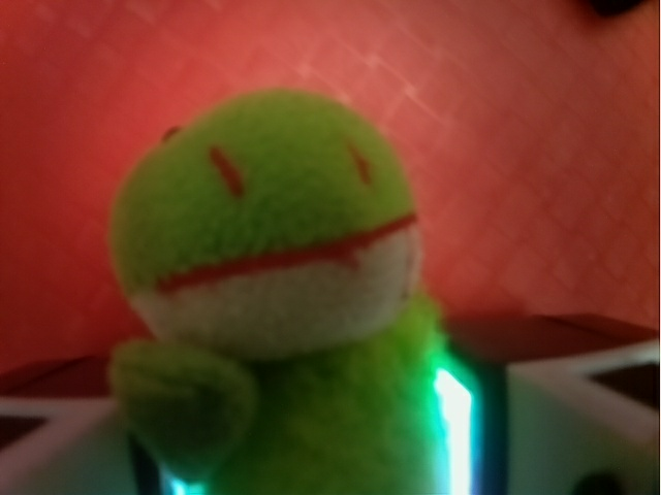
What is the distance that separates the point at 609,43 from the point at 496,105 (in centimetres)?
3.0

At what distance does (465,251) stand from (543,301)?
2.0cm

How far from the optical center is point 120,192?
0.06 meters

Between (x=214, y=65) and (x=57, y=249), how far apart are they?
1.63 inches

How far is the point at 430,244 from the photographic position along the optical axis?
0.199ft

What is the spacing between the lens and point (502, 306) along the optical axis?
6.3cm

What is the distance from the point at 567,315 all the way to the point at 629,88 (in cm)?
4.7

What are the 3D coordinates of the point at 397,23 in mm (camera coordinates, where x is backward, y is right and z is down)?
(-55, 14, -39)

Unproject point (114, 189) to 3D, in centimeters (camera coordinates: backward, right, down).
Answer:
(-5.6, -3.4, -1.1)

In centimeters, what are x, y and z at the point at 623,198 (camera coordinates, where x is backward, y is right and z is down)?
(-6.2, 6.2, -1.1)

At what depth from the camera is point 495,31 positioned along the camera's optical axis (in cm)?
5.6

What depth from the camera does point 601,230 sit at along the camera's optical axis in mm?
63

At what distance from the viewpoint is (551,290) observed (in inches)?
2.50

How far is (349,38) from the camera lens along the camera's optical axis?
0.06 metres

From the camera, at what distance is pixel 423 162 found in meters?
0.06

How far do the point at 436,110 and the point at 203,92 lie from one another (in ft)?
0.13

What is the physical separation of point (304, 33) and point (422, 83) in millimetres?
22

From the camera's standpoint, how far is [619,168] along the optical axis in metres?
0.06
